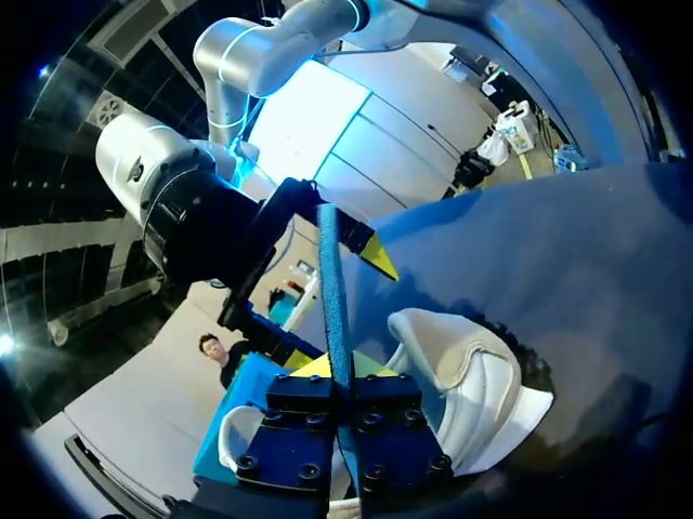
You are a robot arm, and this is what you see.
The spot at <400, 456> is how far from the camera?
Answer: 0.05 m
depth from camera for the spot at <495, 142>
Answer: 1.54 m
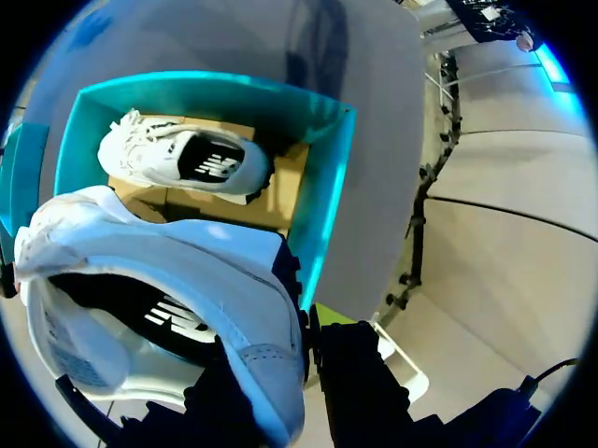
The shoebox seen at <322, 202> is how far from the camera?
Answer: 0.19 m
depth from camera for the spot at <444, 108>
Answer: 1.12 m
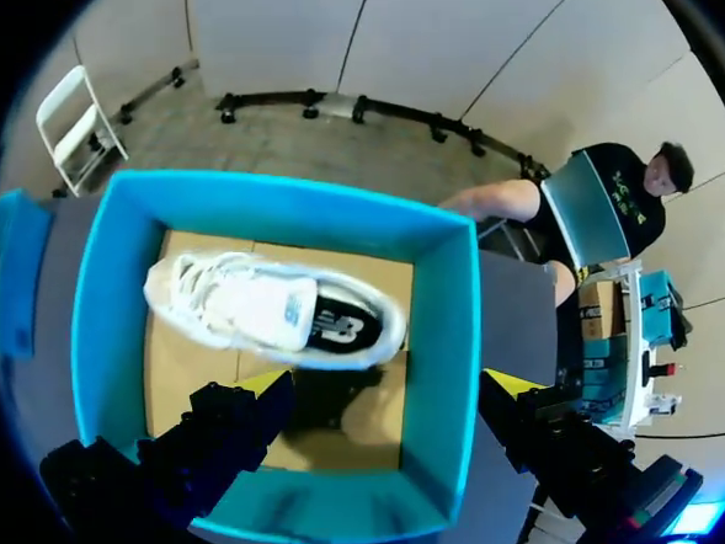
The shoe seen at <271, 315> is how far from the camera?
Answer: 0.21 m
depth from camera for the spot at <569, 245>
Answer: 0.70 m
